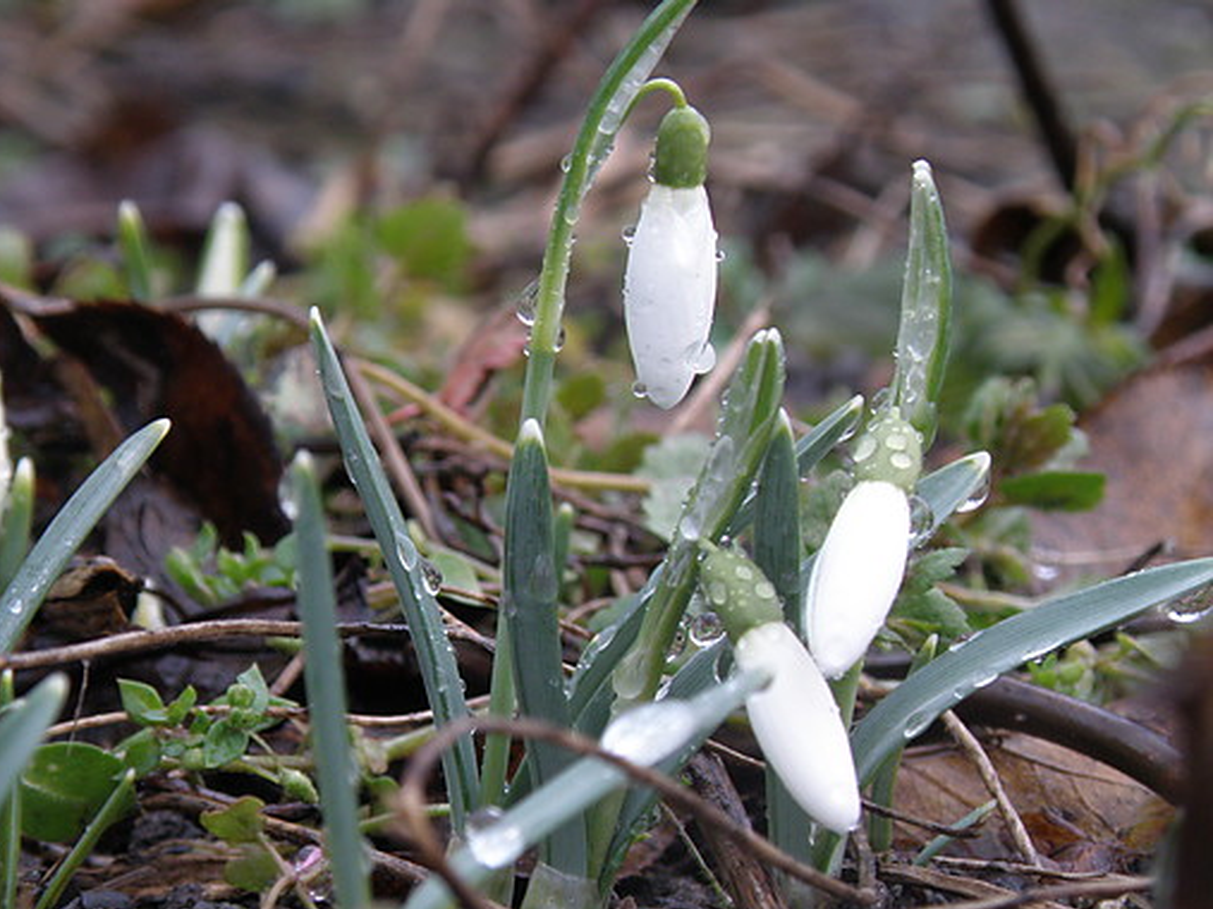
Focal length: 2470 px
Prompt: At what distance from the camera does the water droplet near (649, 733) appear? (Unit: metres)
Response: 0.201 metres

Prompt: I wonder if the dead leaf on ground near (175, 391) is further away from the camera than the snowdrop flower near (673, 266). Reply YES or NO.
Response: YES

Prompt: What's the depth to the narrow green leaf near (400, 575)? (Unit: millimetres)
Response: 223 millimetres

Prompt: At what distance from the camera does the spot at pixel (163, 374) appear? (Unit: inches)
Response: 12.4 inches

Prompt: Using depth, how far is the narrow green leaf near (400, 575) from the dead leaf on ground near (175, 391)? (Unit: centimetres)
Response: 9.7 centimetres

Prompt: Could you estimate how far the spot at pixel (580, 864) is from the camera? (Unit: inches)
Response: 8.8 inches

